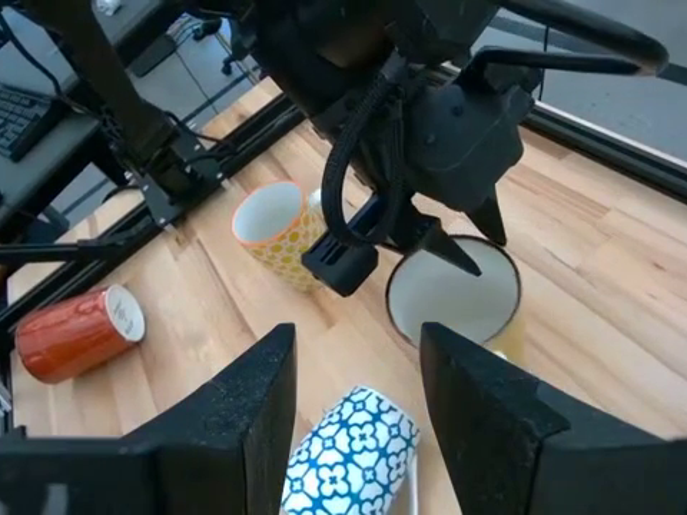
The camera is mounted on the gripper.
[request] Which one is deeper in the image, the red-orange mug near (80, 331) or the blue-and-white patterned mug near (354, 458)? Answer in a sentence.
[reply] Between the red-orange mug near (80, 331) and the blue-and-white patterned mug near (354, 458), the one that lies farther from the camera is the red-orange mug.
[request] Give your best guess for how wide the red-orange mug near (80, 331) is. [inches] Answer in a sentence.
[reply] The real-world width of the red-orange mug near (80, 331) is close to 3.5 inches.
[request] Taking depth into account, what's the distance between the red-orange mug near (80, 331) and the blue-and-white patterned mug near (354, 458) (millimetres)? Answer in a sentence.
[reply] Measured in 3D, the distance from the red-orange mug near (80, 331) to the blue-and-white patterned mug near (354, 458) is 383 millimetres.
